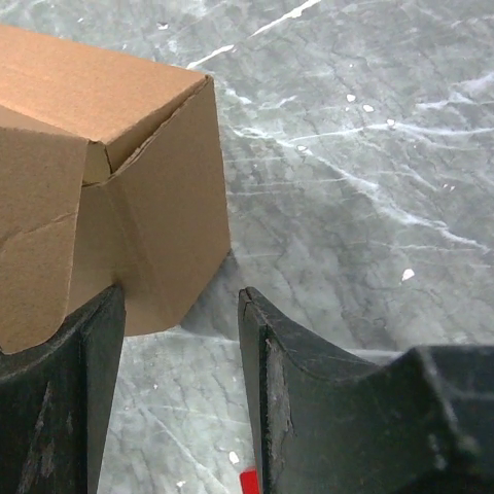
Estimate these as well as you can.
the box @ (153, 237) side-to-side offset - 0.01 m left
measured depth of the box @ (153, 237) - 0.13 m
